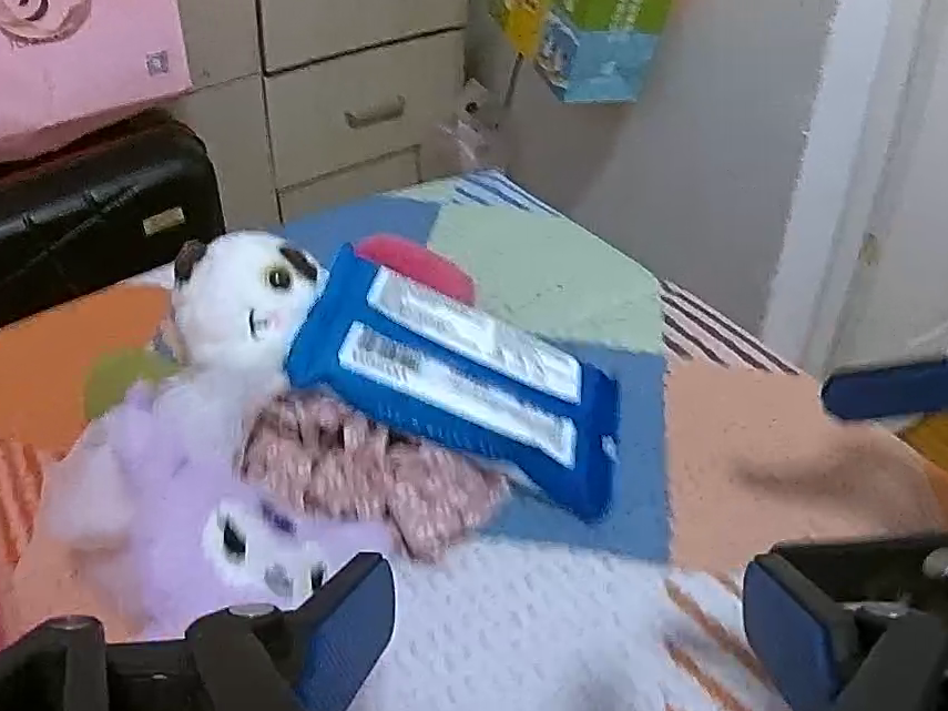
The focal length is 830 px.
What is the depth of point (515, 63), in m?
1.182
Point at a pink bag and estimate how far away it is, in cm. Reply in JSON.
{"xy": [42, 24], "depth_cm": 70.0}
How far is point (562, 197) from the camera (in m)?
1.213
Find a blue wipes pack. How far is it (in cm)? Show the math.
Position in the image: (437, 369)
Endpoints: (312, 311), (614, 458)
Apparent size = √((614 − 312)² + (458 − 311)²) = 336 px
Real size ≈ 12.8 cm
Depth = focal length × real size ÷ apparent size = 830 × 12.8 ÷ 336 = 31.6 cm
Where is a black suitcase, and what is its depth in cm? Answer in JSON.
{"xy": [18, 240], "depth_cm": 71.9}
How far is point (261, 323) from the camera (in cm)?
29.2
